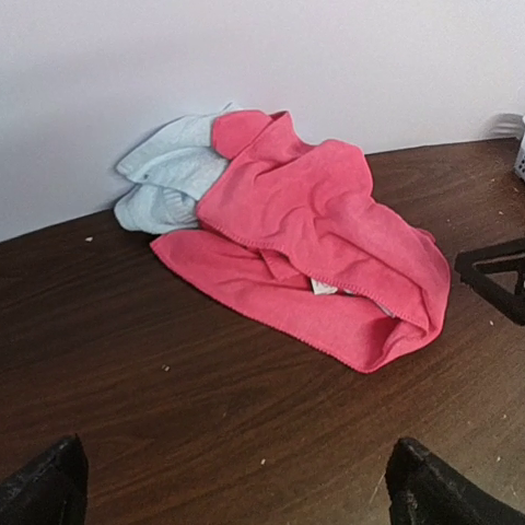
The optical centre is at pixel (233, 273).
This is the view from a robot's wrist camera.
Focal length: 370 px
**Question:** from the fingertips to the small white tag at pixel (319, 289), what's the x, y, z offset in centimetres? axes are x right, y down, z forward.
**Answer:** (7.9, -3.8, 24.3)

